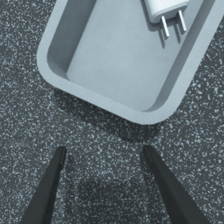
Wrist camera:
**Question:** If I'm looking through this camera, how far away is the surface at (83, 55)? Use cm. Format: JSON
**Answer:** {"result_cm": 13.5}

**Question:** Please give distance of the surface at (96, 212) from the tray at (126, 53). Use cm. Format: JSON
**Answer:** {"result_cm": 14.9}

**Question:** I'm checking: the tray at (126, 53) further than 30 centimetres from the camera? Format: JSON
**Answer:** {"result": false}

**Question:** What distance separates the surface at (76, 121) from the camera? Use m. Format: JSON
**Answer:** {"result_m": 0.140}

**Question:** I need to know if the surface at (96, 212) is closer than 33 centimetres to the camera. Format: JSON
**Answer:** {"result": true}

